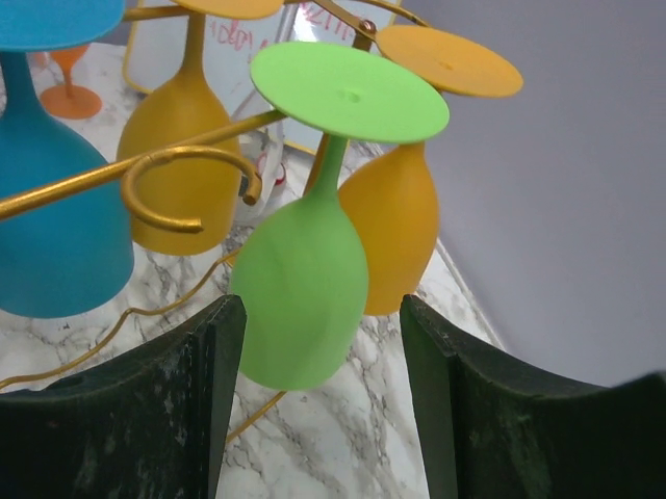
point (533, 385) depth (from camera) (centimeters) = 6.7
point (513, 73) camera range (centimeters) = 20.5
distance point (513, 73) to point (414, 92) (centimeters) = 8.2
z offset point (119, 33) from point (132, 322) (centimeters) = 28.0
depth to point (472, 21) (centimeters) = 54.6
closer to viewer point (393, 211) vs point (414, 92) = point (414, 92)
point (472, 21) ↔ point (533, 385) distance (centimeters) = 60.5
